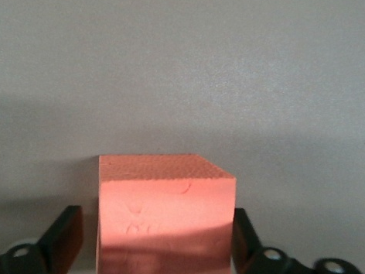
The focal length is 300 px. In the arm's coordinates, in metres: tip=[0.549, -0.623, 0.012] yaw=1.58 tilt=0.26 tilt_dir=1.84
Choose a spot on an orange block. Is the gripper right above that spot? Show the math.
Orange block: at (165, 224)
Spot straight below the gripper: (156, 228)
Gap right in the image ≈ -0.004 m
Gap up in the image ≈ 0.019 m
Image right, in the arm's axes = (cos(yaw), sin(yaw)) = (cos(1.58), sin(1.58)) = (-0.009, 1.000)
Image up, in the arm's axes = (-sin(yaw), cos(yaw)) = (-1.000, -0.009)
Move = gap right × image right + gap up × image up = -0.004 × (-0.009, 1.000) + 0.019 × (-1.000, -0.009) = (-0.019, -0.004) m
Target = tip + move = (0.549, -0.623) + (-0.019, -0.004) = (0.530, -0.627) m
Distance to move = √((-0.019)² + (-0.004)²) = 0.019 m
Lined up (within 0.02 m)? 0.019 < 0.02, so yes
